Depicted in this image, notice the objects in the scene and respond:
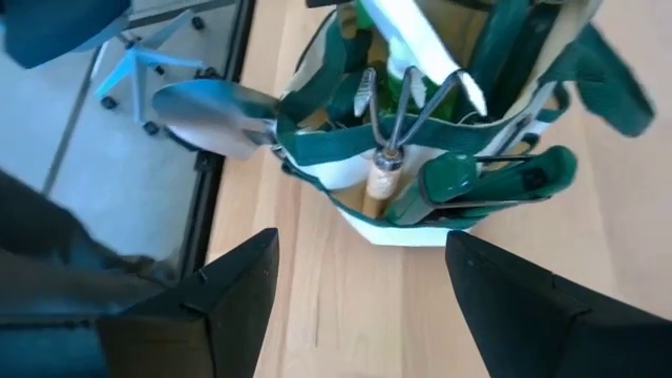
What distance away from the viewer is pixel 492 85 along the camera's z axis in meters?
0.181

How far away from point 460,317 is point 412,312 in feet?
0.111

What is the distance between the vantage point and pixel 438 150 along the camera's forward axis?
0.535 feet

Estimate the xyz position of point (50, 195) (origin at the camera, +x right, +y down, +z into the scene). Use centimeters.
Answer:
(-143.0, 4.7, 170.1)

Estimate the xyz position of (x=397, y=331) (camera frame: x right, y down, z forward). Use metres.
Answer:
(0.046, 0.107, 0.252)

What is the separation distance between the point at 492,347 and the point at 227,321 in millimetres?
62

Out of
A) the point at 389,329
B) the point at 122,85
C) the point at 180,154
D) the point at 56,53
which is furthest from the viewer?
the point at 122,85

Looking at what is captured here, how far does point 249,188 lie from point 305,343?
0.504 feet

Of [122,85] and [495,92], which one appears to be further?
[122,85]

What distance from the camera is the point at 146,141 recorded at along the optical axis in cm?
162.1

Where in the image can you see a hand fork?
(404, 100)

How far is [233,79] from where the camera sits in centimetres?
40.1

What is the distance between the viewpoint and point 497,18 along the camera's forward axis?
0.172 metres

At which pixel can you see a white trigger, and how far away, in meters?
[421, 42], 0.163 meters

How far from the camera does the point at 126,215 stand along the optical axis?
150.2 cm

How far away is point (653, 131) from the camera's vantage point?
24.7 cm

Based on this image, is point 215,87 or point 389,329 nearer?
point 215,87

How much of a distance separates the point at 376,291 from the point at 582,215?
15.9cm

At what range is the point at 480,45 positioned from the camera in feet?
0.590
